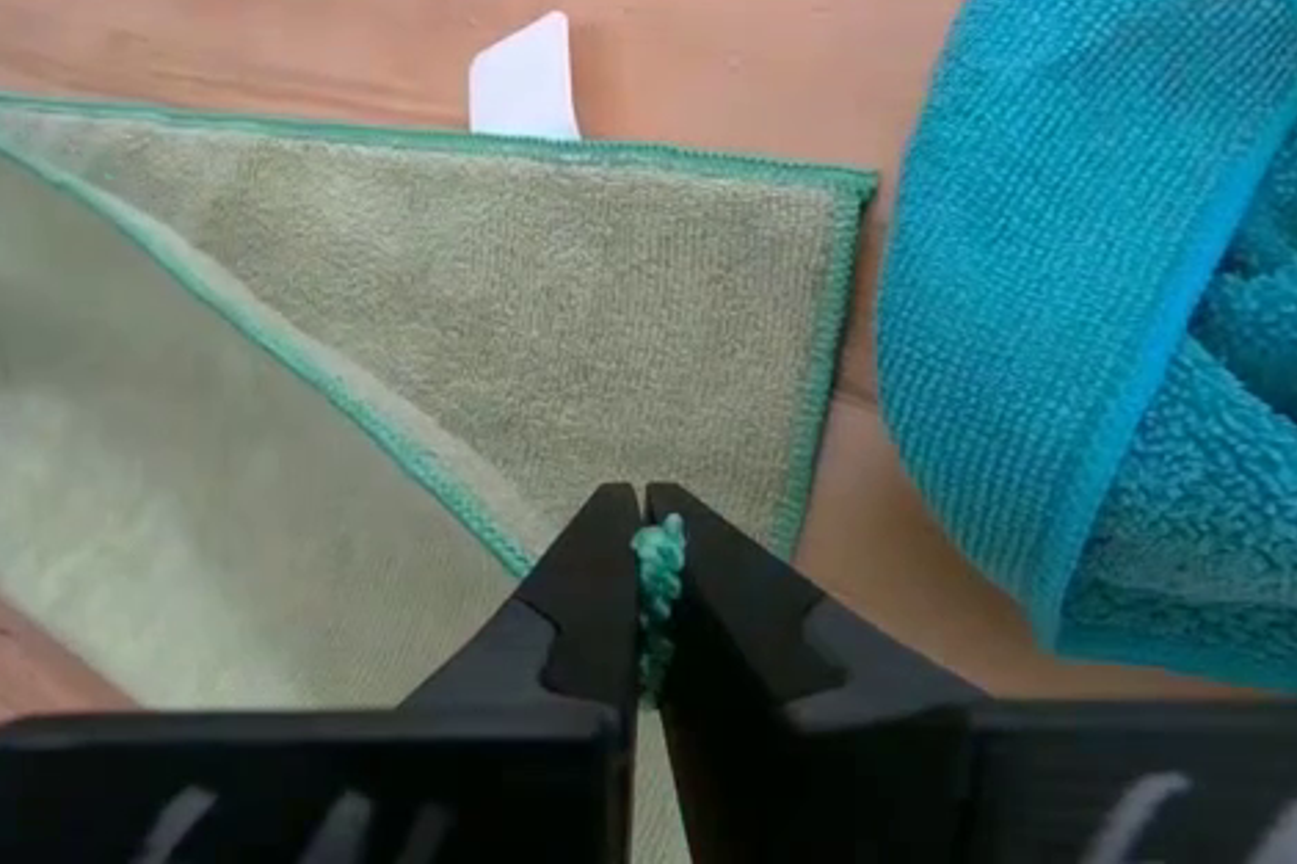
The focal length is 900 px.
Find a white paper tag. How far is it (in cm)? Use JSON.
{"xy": [520, 75], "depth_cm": 23.2}
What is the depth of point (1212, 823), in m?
0.04
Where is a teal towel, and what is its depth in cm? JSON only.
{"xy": [1157, 307], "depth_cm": 12.8}
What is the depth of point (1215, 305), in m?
0.13
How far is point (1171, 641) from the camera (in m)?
0.15
